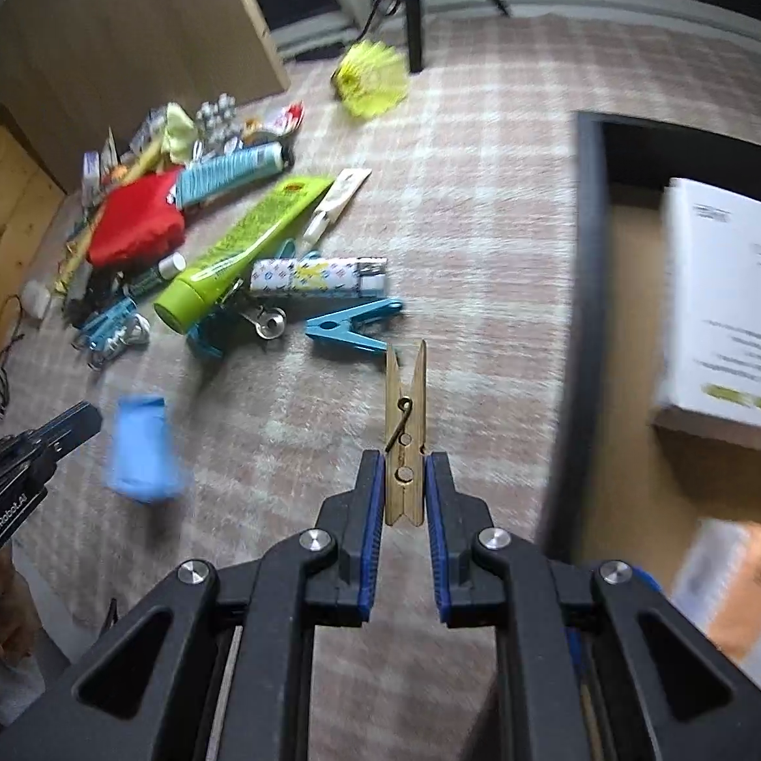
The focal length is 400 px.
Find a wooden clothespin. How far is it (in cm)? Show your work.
Pixel: (404, 407)
Edges: (386, 432), (425, 433)
Size in pixels = √((425 - 386)² + (433 - 432)²) = 39 px
Actual size ≈ 1.2 cm
Distance from the camera = focal length · actual size / size in pixels = 400 · 1.2 / 39 = 12.3 cm
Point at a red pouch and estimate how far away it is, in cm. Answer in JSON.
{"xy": [141, 228], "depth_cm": 27.7}
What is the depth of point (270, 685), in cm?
4.1
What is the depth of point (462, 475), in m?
0.181
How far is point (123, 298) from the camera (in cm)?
29.5
